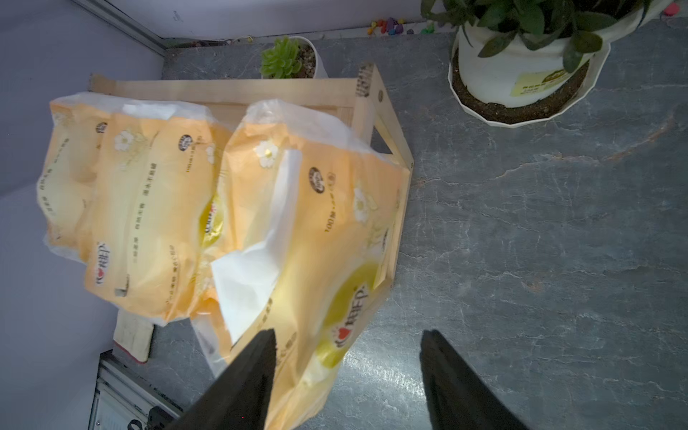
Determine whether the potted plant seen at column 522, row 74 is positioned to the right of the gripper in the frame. Yes.
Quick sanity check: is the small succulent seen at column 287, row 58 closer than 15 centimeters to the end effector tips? No.
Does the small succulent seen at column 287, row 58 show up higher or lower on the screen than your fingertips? The small succulent seen at column 287, row 58 is higher in the image.
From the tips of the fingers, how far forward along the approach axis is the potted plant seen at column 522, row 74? Still 7.7 inches.
